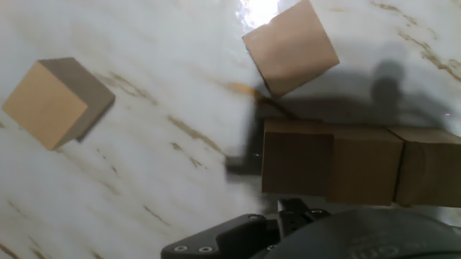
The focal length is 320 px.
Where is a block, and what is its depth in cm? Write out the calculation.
Pixel: (58, 101)
Edge pixels: (29, 132), (85, 70)
Size in pixels = sqrt((85 - 29)**2 + (132 - 70)**2) = 84 px
Real size ~ 7.9 cm
Depth = focal length * real size / size in pixels = 320 * 7.9 / 84 = 30.1 cm
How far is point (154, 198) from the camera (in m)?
0.370
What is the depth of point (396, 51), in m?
0.312
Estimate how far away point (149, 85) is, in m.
0.338
